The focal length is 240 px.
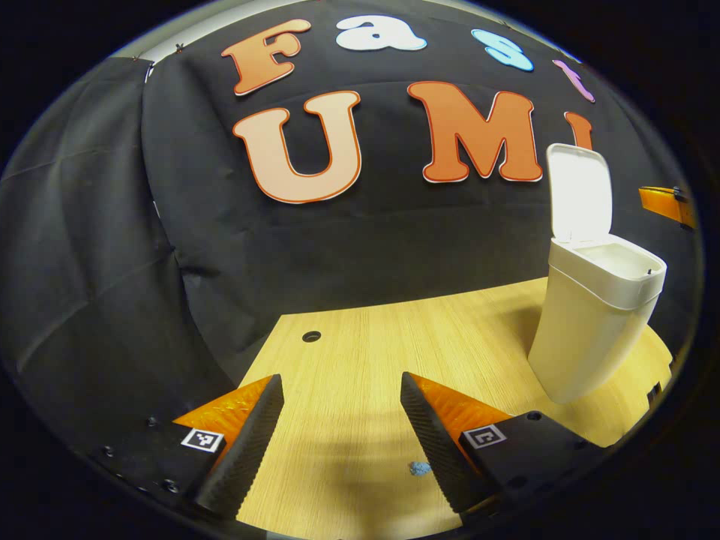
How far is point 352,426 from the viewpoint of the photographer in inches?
11.87

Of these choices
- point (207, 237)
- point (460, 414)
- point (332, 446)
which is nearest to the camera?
point (460, 414)

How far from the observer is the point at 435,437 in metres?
0.076

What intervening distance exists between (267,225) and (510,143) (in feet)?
2.095

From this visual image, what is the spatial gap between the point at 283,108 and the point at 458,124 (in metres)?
0.392

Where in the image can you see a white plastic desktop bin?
(589,322)

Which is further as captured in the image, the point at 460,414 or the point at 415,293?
the point at 415,293

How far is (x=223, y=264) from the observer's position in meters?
0.542

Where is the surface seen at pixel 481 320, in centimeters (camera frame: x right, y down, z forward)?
(28.6, 13.1, 50.2)

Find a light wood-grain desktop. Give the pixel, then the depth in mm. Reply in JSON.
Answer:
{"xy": [383, 352], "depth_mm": 470}

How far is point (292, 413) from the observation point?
0.334 m

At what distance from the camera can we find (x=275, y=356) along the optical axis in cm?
49.2

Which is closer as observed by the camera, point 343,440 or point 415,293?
point 343,440

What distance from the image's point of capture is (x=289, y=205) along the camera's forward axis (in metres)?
0.515

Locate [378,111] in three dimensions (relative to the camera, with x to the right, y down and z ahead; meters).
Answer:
(0.049, -0.388, 0.412)

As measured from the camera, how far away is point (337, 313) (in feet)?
2.082

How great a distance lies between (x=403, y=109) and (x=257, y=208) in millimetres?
430

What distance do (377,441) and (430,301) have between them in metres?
0.428

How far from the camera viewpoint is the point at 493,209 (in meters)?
0.505
